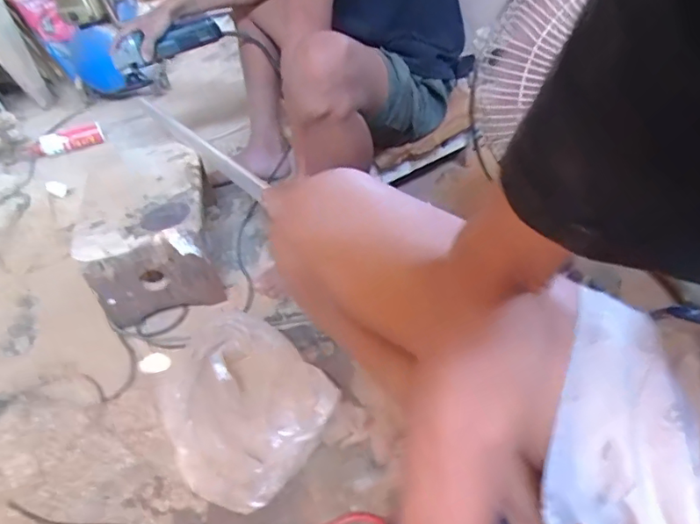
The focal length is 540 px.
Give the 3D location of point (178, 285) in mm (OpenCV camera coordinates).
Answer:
(-329, 46, 1040)

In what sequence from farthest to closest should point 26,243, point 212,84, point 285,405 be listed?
1. point 212,84
2. point 26,243
3. point 285,405

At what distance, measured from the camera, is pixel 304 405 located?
0.786 metres

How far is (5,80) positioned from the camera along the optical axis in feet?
7.389

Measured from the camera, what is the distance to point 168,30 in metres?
1.199

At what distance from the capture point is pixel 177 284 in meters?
1.040

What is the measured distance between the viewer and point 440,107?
110.5cm

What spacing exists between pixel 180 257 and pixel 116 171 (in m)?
0.296

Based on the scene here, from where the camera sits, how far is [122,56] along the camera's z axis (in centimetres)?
122.8

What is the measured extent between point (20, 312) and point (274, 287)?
1.863ft

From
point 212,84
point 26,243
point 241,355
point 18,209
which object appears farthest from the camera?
point 212,84

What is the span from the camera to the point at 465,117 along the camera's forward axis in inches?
46.24

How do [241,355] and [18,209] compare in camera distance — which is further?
[18,209]

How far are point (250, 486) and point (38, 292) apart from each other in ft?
2.580

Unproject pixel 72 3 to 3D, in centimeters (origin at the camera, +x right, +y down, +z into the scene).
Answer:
(-89.7, -83.5, 177.0)

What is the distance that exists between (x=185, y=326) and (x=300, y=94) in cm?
52.2

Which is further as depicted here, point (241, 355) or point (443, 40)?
point (443, 40)

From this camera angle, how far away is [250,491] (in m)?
0.712

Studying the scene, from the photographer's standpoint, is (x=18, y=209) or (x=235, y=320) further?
(x=18, y=209)

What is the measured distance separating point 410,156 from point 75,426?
80.4cm

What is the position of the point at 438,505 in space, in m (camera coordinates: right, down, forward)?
(0.051, 0.141, 0.307)

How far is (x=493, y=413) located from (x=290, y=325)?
70.9 centimetres

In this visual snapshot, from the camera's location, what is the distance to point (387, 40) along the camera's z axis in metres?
0.963
